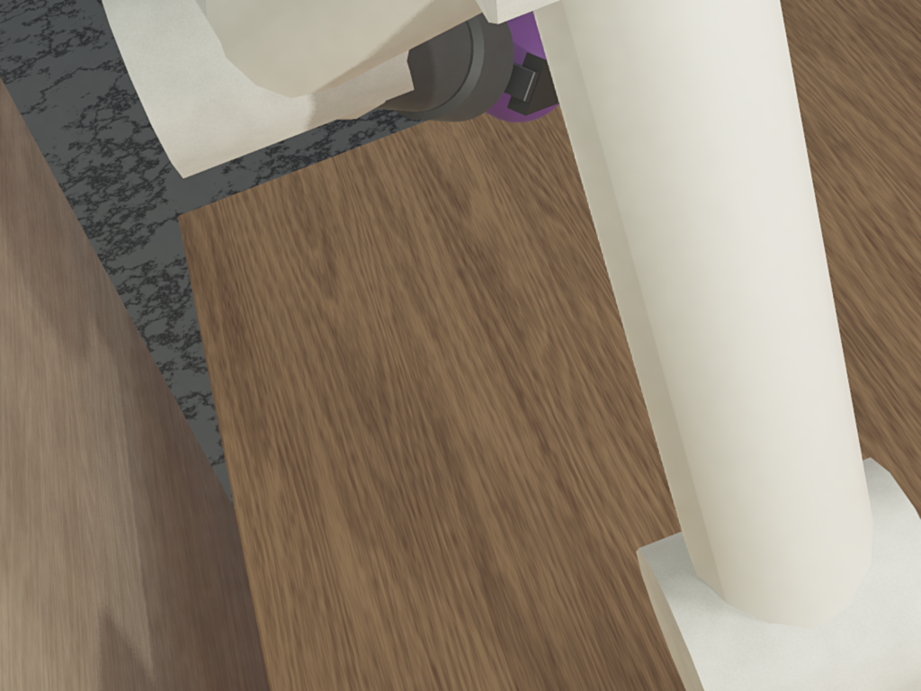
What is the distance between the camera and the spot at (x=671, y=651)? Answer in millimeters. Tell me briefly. Close to 732 millimetres.
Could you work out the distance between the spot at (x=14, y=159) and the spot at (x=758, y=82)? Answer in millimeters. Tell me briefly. I'd say 857 millimetres.
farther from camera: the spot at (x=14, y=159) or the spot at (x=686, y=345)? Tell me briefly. I'd go with the spot at (x=14, y=159).
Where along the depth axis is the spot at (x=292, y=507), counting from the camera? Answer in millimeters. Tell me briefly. Close to 1083 millimetres.
